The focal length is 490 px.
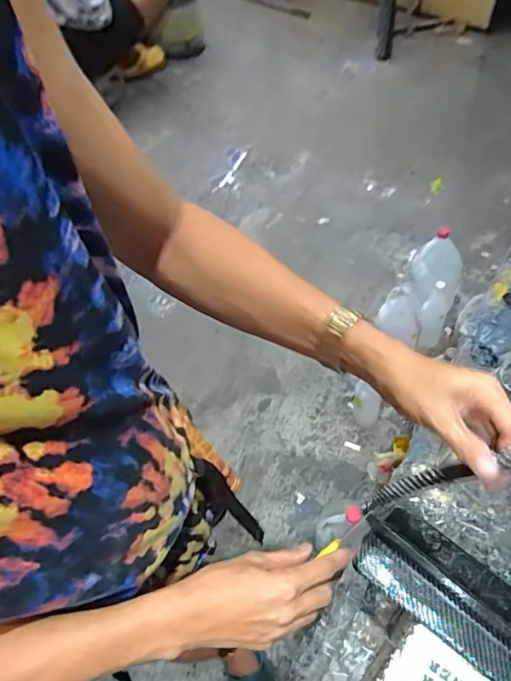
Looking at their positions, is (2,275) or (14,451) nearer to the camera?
(2,275)

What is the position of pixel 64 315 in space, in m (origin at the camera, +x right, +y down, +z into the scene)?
(-0.104, -0.007, 0.324)

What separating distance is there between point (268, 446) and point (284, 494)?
0.165 meters

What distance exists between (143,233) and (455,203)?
200.3 centimetres

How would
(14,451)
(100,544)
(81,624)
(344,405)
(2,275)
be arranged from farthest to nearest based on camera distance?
(344,405)
(100,544)
(81,624)
(14,451)
(2,275)

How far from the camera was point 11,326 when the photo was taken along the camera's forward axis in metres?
0.293

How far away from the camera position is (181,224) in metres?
0.445

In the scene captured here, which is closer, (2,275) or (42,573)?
(2,275)

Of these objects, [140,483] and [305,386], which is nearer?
[140,483]

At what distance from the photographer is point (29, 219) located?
11.56 inches

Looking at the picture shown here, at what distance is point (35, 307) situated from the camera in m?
0.304

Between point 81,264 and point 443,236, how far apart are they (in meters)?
1.415

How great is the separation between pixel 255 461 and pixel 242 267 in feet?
3.744

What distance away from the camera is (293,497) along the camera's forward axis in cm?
139.5

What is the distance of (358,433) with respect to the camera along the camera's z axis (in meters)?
1.490

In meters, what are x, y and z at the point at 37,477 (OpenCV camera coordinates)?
(-0.130, 0.090, 0.327)

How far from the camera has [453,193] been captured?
2.205 meters

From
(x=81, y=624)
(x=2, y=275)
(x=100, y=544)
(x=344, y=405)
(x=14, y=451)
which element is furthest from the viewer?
(x=344, y=405)

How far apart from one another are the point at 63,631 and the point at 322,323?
0.298 meters

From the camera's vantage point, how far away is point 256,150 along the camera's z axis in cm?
233.5

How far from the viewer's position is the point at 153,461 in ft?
1.449

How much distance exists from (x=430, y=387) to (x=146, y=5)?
8.598ft

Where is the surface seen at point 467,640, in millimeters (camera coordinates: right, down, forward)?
(210, 300, 412)
